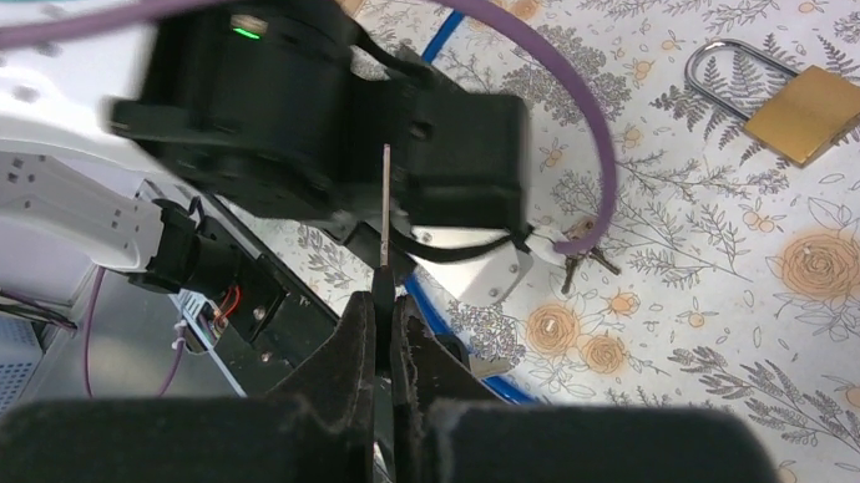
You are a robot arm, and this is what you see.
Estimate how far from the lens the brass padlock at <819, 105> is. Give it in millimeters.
339 mm

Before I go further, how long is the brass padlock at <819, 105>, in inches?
4.6 in

